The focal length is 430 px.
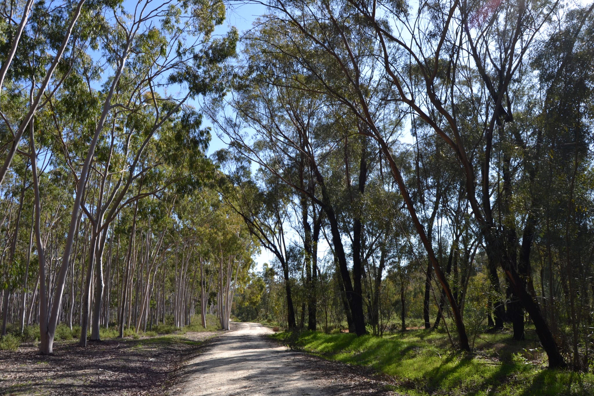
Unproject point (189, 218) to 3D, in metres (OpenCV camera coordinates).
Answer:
(-7.94, 1.50, 31.56)

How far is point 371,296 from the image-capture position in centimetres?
1964

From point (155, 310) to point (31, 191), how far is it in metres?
20.9

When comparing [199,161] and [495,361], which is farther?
[199,161]

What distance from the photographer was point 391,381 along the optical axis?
962cm

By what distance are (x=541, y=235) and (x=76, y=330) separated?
23.6m

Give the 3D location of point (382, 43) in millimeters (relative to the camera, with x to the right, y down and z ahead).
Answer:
(2245, -4048, 11203)

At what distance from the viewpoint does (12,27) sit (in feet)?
42.4

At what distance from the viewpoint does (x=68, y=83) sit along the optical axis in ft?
48.8

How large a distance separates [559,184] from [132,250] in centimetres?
2524

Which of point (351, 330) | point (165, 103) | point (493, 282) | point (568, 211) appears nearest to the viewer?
point (568, 211)

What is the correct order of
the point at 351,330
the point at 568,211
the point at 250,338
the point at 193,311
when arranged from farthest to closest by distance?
1. the point at 193,311
2. the point at 250,338
3. the point at 351,330
4. the point at 568,211

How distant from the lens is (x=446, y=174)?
52.5 ft

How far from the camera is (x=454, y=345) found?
45.8ft

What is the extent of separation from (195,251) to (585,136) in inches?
1369

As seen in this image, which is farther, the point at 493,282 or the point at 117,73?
the point at 117,73

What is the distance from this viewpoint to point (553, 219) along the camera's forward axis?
9.14m

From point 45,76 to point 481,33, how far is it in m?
13.9

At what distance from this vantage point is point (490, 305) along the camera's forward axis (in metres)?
12.6

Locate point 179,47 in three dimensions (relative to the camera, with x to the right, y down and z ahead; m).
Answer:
(-4.66, -5.98, 16.95)

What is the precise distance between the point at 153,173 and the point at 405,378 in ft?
48.7

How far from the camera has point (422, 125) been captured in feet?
60.6

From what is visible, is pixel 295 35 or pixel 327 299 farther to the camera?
pixel 327 299
